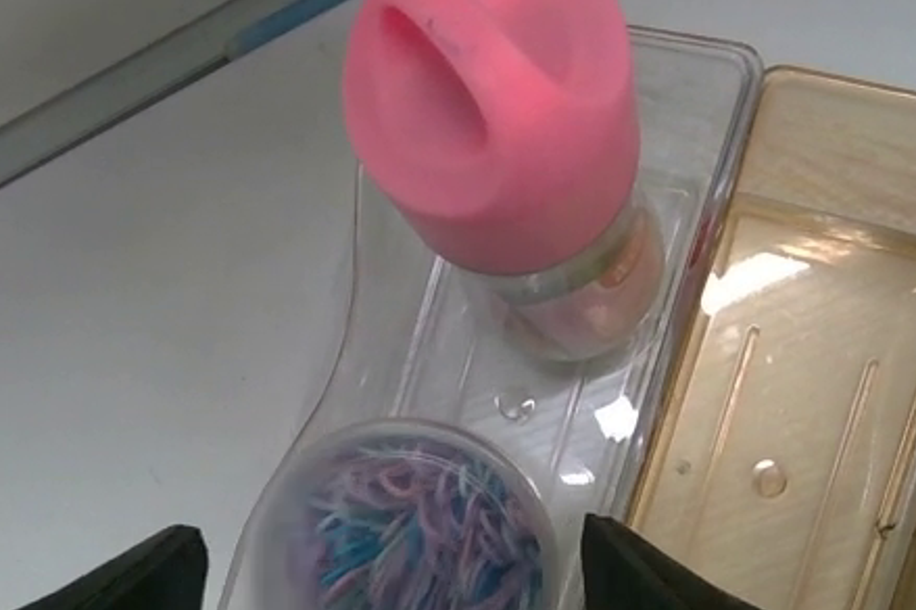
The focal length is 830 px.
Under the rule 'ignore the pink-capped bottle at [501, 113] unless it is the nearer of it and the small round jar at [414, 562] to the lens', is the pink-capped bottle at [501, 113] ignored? no
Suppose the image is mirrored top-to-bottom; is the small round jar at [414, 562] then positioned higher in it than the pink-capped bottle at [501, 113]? yes
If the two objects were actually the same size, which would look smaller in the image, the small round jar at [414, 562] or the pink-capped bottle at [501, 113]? the small round jar
